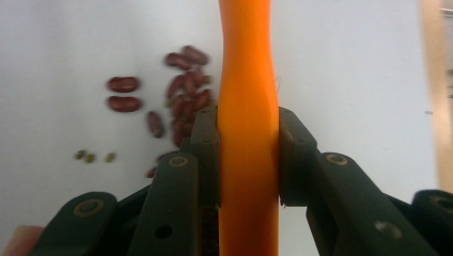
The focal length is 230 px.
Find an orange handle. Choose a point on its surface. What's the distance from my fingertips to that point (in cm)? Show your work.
Where the fingertips would meet: pixel (244, 141), depth ~ 11.2 cm
Orange handle: pixel (247, 118), depth ~ 7.4 cm
Ahead = object depth - fingertip depth = 7.4 - 11.2 = -3.8 cm
Right of the fingertips ~ -0.2 cm
Down from the fingertips ~ -0.9 cm
Straight-line distance = sqrt(ahead**2 + right**2 + down**2) = sqrt((-3.8)**2 + (-0.2)**2 + (-0.9)**2) = 3.9 cm
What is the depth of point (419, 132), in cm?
28.8
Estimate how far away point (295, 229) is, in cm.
19.0
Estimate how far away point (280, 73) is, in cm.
18.6
